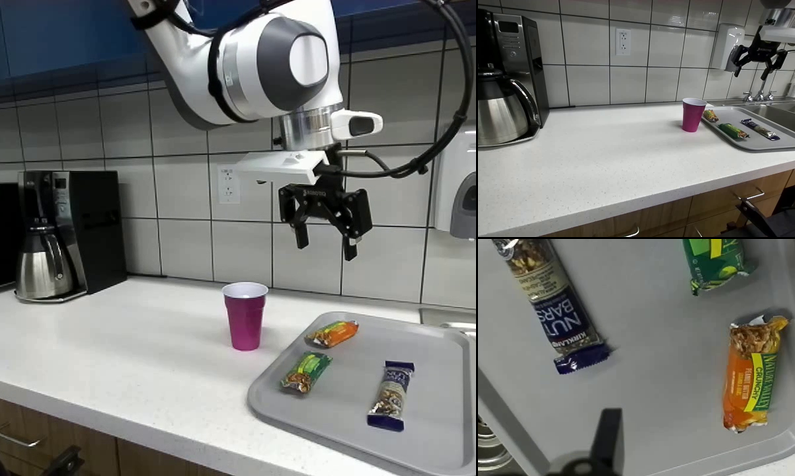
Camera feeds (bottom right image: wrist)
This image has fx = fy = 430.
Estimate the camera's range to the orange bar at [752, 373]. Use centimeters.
38.1
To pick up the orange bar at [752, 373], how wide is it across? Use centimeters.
4.3
